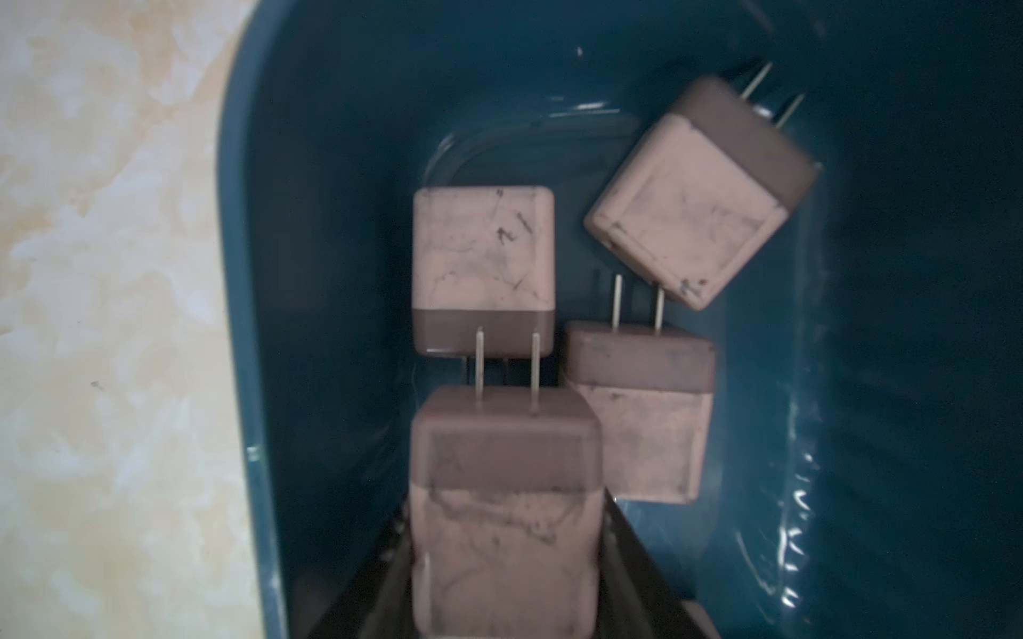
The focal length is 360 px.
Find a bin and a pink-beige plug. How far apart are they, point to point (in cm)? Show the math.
Bin: at (850, 529), depth ≈ 12.2 cm
Pink-beige plug: at (641, 371), depth ≈ 9.7 cm
Difference in the image plane ≈ 9.7 cm
Depth difference = 12.2 − 9.7 = 2.5 cm
Total distance = √(difference in the image plane² + depth difference²) = √(9.7² + 2.5²) = 10.0 cm
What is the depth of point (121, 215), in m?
0.134
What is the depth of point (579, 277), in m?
0.121
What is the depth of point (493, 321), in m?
0.096
